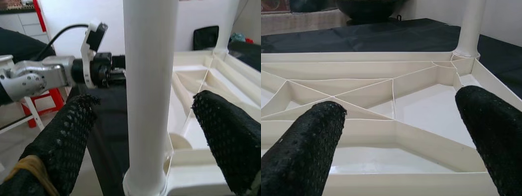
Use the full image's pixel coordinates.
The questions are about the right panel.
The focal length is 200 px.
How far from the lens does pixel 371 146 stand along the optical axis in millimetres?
221

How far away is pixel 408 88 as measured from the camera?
326 mm

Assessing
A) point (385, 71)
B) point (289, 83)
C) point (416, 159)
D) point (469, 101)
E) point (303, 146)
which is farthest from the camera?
point (385, 71)

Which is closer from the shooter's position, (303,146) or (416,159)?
(303,146)

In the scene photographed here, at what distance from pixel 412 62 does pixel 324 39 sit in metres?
0.375

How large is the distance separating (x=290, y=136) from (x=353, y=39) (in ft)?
1.919

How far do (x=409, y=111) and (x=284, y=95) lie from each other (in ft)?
0.593

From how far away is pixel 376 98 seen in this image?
29.6cm

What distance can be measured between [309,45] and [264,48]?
0.120 m

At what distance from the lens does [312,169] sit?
0.067 meters

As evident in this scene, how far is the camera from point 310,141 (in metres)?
0.068

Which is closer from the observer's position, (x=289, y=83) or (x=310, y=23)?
(x=289, y=83)

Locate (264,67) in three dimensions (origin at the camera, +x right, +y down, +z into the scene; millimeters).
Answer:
(-226, -55, 359)

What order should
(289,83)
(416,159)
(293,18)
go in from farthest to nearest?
(293,18)
(289,83)
(416,159)

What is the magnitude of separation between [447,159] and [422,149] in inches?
1.06

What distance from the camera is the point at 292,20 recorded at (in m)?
1.037

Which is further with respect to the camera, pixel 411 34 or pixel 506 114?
pixel 411 34

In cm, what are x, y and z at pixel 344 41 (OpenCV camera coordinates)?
(-14.1, -17.0, 59.8)

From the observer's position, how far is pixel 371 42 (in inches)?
22.75

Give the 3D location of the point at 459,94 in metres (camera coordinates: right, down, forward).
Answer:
(0.035, -0.002, 0.102)

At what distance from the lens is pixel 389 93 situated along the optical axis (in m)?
0.305

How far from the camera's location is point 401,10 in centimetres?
103.0

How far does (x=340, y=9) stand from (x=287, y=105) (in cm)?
77.1
